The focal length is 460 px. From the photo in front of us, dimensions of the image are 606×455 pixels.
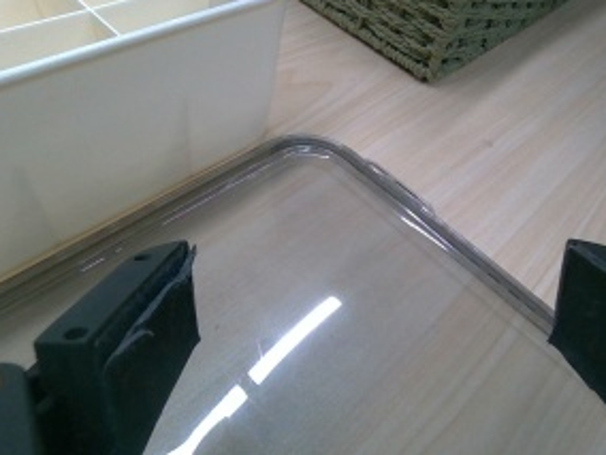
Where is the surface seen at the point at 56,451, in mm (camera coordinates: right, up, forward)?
(-34, -31, 66)

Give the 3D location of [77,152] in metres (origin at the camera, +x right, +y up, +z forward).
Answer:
(-0.070, 0.023, 0.147)

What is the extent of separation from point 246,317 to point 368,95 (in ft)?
0.496

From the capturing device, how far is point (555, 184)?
0.233 m

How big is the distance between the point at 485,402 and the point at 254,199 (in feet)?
0.398

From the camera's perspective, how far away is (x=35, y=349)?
64mm

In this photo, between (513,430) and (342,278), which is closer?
(513,430)

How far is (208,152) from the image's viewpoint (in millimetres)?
198

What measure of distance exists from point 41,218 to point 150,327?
0.337ft

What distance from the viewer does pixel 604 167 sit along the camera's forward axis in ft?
0.810

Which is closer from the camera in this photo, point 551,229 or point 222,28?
point 222,28

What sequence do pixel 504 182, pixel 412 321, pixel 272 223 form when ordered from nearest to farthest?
pixel 412 321 → pixel 272 223 → pixel 504 182

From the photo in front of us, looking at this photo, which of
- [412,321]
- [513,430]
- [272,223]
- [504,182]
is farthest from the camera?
[504,182]

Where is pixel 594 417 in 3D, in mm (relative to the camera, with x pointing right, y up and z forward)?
(105, -68, 158)

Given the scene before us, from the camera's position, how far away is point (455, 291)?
0.186 m

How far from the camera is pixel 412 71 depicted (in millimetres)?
272

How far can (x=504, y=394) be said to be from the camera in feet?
0.529

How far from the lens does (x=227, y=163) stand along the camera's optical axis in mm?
209

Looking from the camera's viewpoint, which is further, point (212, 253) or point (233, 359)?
point (212, 253)

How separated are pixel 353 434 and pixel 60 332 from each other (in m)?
0.110

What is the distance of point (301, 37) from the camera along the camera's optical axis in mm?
287

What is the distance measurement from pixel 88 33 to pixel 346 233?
0.133 meters
